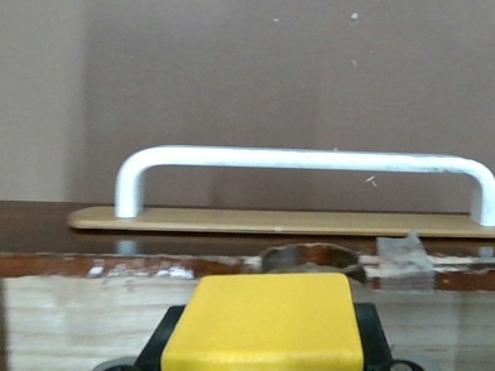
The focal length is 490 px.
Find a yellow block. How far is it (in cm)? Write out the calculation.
Position in the image: (263, 359)
Endpoints: (162, 361), (363, 361)
Apparent span = 363 − 162 = 201 px
Real span ≈ 4.9 cm
Distance from the camera = focal length × real span ÷ apparent span = 490 × 4.9 ÷ 201 = 11.9 cm
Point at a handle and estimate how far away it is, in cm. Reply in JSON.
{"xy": [164, 154], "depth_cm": 20.4}
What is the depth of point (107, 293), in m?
0.242
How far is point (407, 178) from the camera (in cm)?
36.9
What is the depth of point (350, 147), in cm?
36.3
